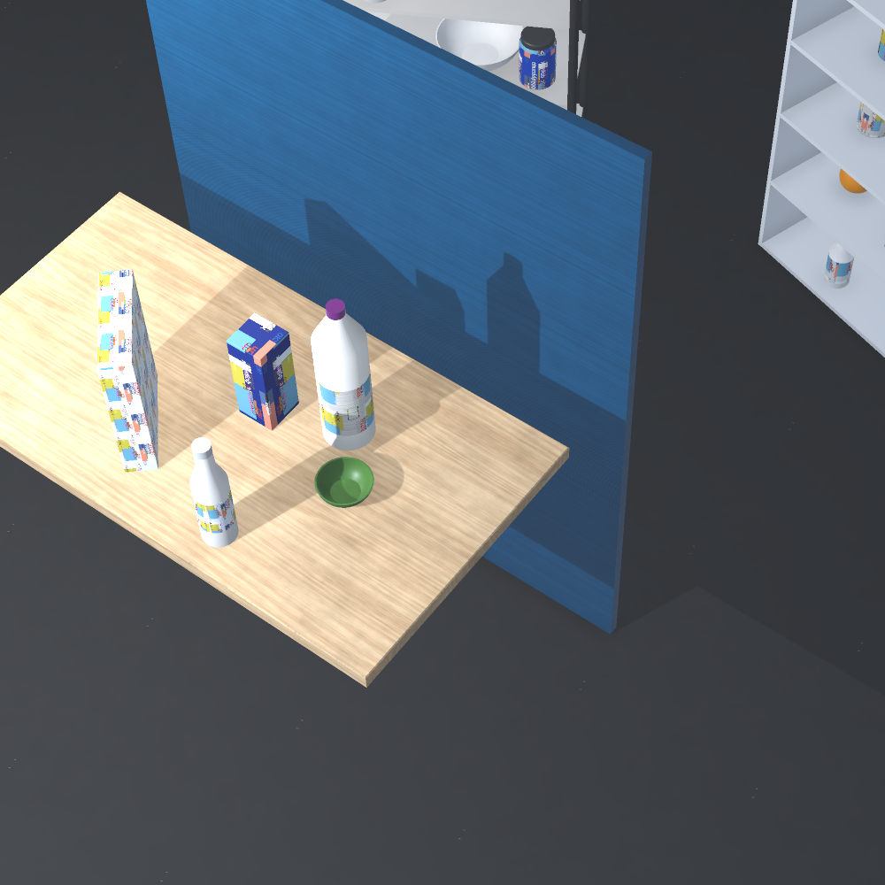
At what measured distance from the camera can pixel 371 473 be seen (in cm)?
314.9

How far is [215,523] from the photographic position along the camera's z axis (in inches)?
120.43

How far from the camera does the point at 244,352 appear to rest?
3116 mm

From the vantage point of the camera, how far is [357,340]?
3.035m

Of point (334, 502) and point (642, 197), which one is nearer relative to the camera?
point (642, 197)

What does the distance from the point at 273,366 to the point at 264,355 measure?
4.7 cm

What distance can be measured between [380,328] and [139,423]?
27.08 inches

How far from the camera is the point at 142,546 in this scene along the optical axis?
4.071 m

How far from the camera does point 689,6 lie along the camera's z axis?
5024mm

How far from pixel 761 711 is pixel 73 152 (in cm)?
218.2

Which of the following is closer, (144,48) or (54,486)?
(54,486)

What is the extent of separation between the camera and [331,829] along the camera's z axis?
12.046ft

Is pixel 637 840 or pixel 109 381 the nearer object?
pixel 109 381

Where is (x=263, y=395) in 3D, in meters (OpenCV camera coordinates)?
(-0.291, -0.077, 3.178)

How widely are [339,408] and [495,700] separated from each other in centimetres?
93.1

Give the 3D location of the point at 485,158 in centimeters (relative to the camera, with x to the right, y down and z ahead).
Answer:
(6.8, -44.8, 309.5)

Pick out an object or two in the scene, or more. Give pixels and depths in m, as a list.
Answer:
- bottle (211, 497): 3.005 m
- box (263, 371): 3.126 m

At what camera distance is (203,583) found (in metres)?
4.011
